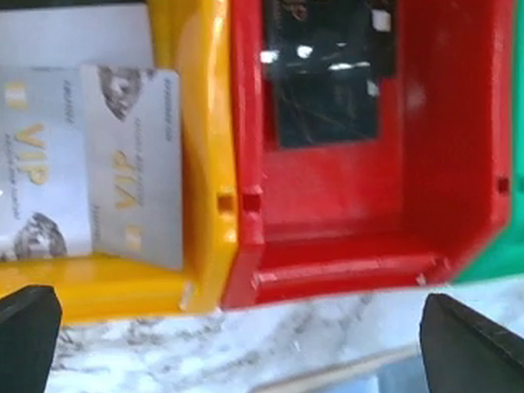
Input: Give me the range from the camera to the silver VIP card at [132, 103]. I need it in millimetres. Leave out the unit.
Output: 263
